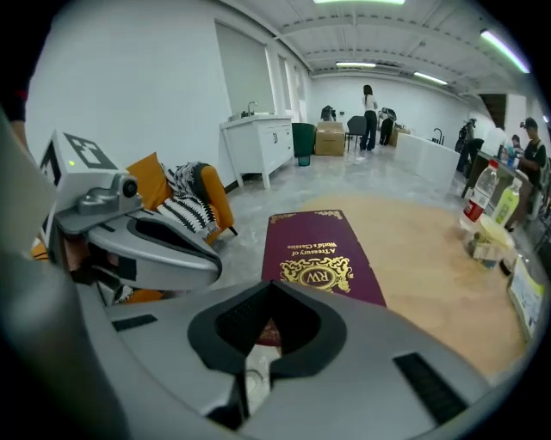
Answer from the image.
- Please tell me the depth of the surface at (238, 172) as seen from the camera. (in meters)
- The camera is 1.55 meters from the surface at (238, 172).
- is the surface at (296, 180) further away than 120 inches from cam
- no
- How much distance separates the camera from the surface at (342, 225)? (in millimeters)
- About 218 millimeters from the camera.
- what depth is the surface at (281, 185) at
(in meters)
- 1.53 meters or so.
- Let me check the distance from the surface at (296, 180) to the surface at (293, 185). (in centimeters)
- I get 12 centimeters.
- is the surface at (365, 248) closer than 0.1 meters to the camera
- no
